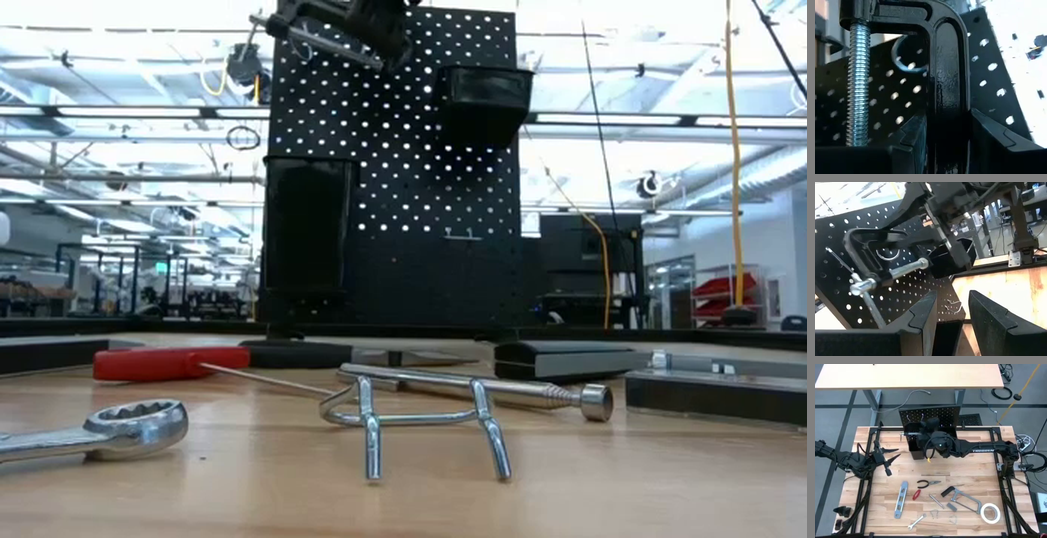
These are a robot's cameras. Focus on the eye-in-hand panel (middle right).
the black C-clamp at column 857, row 252 z distance from camera:
6.5 in.
camera range to point column 955, row 318:
18.6 in.
camera-to-point column 892, row 245 distance:
9.1 in.
point column 1002, row 325 depth from viewpoint:
2.3 in.
